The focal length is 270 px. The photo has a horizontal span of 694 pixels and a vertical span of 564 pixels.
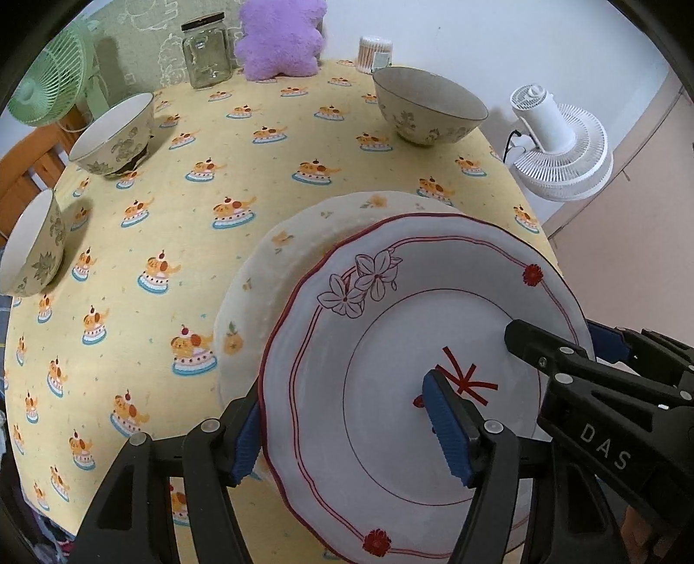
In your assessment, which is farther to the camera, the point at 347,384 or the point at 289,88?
the point at 289,88

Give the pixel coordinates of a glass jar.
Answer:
(206, 50)

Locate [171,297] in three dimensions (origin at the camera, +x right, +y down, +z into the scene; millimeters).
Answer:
(-134, -4, 168)

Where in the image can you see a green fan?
(47, 82)

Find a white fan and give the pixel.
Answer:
(559,152)

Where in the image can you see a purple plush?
(282,37)

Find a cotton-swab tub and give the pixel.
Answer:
(374, 52)

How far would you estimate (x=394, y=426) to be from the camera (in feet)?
0.374

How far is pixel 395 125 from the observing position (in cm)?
22.5

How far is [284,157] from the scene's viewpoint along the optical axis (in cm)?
22.8

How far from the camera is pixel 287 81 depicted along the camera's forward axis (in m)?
0.295

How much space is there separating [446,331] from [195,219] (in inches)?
8.29

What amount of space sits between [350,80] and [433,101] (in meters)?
0.163

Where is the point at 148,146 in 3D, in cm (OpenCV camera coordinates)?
(-26.3, -20.3, 22.7)

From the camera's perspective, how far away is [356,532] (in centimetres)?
7.9

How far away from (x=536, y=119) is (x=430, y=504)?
615 millimetres

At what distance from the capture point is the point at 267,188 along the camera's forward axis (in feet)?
0.694

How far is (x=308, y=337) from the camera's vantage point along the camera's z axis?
101 millimetres

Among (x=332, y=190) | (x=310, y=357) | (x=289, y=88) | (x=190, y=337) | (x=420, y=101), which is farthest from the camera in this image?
(x=289, y=88)

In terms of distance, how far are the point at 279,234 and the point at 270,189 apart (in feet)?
0.302

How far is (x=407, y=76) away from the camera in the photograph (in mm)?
221

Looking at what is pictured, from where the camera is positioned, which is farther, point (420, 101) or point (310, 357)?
point (420, 101)
